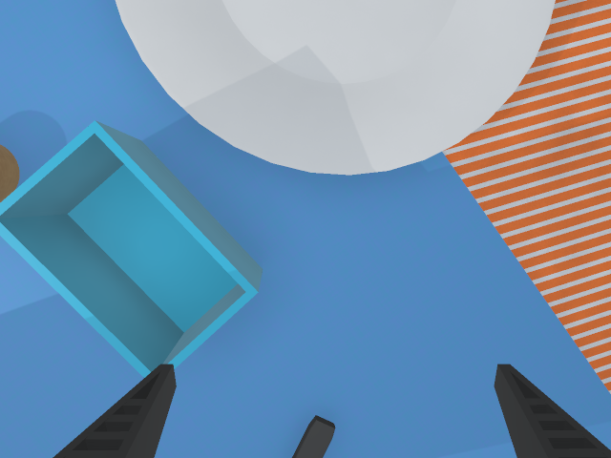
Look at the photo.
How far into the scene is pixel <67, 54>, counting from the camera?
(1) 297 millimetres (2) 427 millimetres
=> (1)
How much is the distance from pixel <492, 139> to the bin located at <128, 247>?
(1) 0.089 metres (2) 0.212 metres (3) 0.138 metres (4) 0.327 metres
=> (2)
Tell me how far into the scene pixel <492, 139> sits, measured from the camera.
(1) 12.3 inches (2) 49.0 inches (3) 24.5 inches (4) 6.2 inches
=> (1)
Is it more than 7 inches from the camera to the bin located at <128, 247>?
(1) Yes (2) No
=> (1)
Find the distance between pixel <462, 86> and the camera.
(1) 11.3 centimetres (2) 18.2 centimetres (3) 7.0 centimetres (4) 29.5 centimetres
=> (4)
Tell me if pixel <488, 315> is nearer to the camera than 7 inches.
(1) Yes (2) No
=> (2)
